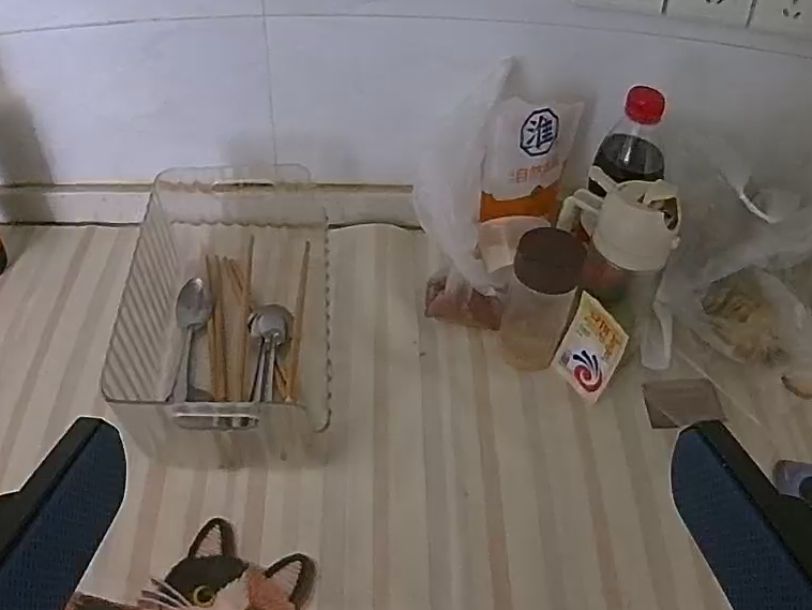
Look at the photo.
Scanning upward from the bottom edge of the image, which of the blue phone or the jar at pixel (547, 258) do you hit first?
the blue phone
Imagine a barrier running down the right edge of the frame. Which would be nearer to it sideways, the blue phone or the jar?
the blue phone
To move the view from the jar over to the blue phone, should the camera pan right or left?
right
